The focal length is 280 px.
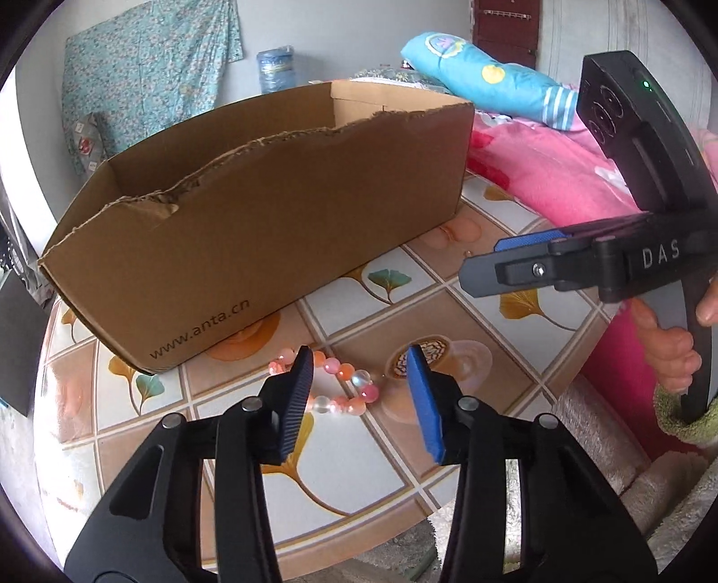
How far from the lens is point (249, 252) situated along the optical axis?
5.48 inches

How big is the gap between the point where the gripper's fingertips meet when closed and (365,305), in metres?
0.06

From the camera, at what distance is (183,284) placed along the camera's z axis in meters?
0.12

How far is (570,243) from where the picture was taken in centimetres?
7.8

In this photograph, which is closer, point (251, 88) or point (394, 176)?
point (394, 176)

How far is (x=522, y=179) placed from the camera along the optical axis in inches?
10.98

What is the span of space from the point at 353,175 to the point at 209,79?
196.2 centimetres

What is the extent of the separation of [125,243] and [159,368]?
0.10m

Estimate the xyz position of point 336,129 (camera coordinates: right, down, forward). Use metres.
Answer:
(-0.013, -0.079, 0.123)

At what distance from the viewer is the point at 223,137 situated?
258 mm

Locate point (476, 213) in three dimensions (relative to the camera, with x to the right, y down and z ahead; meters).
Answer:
(0.115, -0.072, 0.252)

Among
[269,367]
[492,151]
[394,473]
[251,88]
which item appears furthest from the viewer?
[251,88]

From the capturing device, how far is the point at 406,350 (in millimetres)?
162

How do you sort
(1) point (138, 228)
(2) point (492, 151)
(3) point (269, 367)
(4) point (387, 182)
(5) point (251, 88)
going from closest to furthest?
(1) point (138, 228) → (3) point (269, 367) → (4) point (387, 182) → (2) point (492, 151) → (5) point (251, 88)

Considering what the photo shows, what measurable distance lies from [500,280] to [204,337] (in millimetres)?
170

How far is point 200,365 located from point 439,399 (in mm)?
150

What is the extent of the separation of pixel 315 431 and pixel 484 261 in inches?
4.65

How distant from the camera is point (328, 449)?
0.400ft

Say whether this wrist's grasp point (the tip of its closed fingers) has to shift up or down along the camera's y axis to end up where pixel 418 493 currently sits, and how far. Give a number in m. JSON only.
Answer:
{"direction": "down", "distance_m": 0.067}

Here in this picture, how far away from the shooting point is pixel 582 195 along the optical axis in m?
0.23

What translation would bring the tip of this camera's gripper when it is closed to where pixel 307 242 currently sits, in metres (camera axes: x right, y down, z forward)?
(-0.032, -0.060, 0.031)

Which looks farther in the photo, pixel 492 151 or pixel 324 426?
pixel 492 151

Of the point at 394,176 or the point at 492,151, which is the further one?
the point at 492,151

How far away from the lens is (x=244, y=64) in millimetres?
1305

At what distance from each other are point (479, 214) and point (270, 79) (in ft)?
5.94

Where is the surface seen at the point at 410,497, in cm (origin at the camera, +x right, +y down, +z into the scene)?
(2.4, 10.3, 10.3)

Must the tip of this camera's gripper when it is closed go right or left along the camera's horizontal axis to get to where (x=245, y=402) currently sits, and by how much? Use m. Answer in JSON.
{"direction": "left", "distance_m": 0.036}
